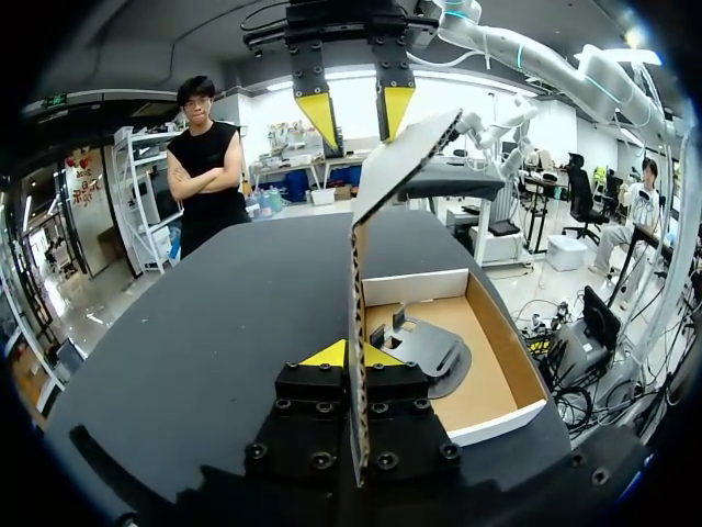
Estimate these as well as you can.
When the spot at 523,378 and the spot at 525,131 are compared by distance to the camera, the closer is the spot at 523,378.
By my estimate, the spot at 233,206 is 3.6 feet from the camera.
The spot at 528,269 appears at a camera distance of 5.2 feet.
As the crow flies, the spot at 263,104 to the spot at 274,192 is 7.5 feet.
